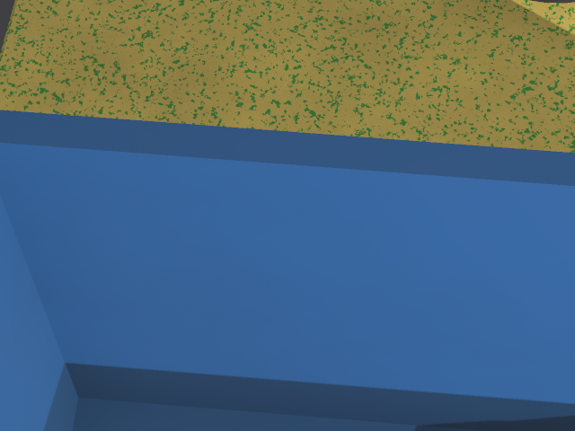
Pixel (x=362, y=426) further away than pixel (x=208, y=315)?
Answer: yes
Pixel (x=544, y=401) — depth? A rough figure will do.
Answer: I'd say 520 mm.
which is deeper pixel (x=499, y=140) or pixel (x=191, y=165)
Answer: I think pixel (x=499, y=140).
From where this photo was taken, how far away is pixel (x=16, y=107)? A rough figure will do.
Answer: It's roughly 642 mm from the lens.
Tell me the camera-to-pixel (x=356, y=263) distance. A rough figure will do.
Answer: 422 mm, roughly.
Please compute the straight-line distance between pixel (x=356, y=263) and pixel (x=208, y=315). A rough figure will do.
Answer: 75 mm or so.
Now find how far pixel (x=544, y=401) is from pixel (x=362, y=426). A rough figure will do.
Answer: That's roughly 84 mm.
